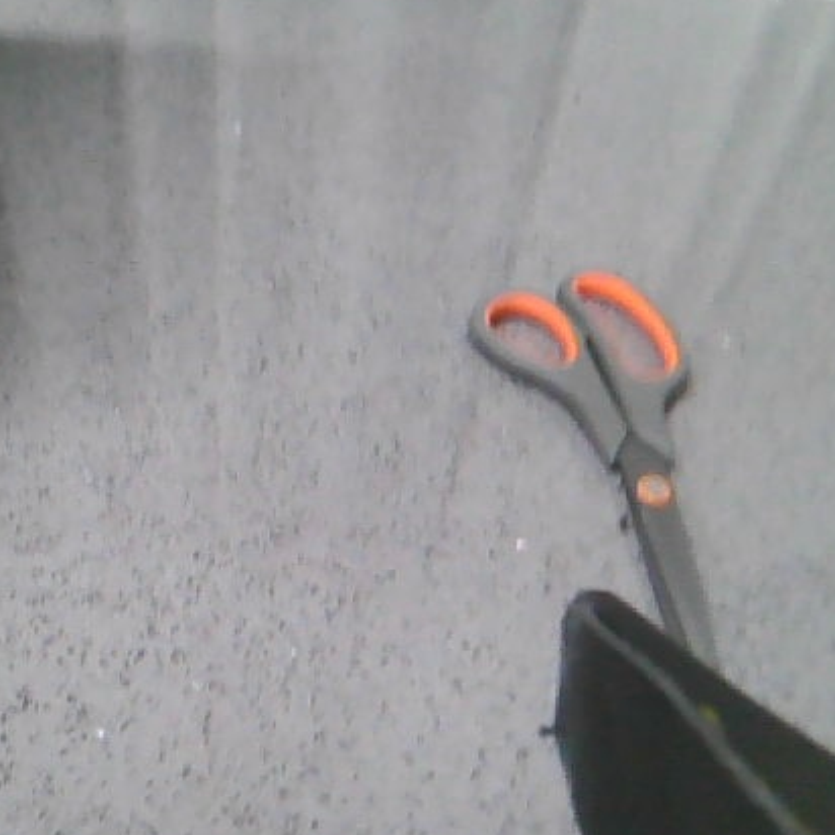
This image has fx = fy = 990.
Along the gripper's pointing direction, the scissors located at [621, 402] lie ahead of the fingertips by 23.5 centimetres.
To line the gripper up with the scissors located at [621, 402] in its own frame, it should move 12.5 centimetres right and 6.1 centimetres down.
